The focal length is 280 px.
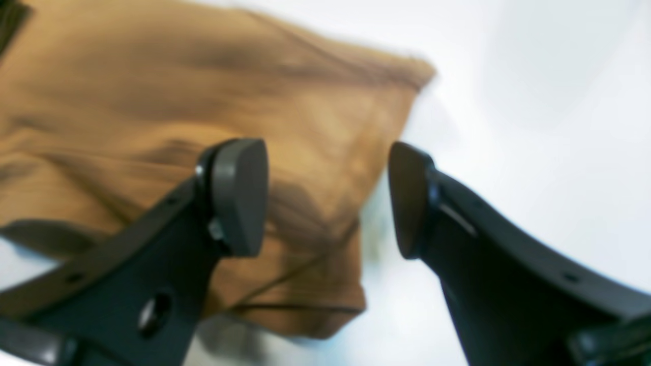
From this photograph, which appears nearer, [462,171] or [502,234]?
[502,234]

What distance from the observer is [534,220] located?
0.175 metres

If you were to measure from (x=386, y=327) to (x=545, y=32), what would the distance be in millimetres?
221

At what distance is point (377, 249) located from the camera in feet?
0.569

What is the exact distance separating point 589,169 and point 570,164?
0.043 ft

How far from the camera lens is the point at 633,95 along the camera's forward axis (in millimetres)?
184

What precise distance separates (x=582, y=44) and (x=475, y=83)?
0.080 m

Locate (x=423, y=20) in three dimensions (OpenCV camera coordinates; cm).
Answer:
(6.4, -10.7, 18.2)

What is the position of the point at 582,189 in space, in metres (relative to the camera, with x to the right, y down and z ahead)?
(0.164, 0.004, 0.177)

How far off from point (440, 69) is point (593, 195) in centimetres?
12.8

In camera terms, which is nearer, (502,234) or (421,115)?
(502,234)

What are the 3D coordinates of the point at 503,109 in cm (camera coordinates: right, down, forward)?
(11.5, -4.8, 18.1)

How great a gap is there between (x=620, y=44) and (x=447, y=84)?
0.417 feet

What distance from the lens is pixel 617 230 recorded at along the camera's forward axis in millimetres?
177

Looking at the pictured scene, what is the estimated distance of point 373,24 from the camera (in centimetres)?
17.8

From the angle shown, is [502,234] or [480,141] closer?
[502,234]

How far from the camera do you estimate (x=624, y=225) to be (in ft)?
0.584

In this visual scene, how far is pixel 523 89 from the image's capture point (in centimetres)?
18.2

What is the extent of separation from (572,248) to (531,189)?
0.149 feet

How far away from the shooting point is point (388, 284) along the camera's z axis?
0.173 metres

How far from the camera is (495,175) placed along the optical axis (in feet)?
0.583
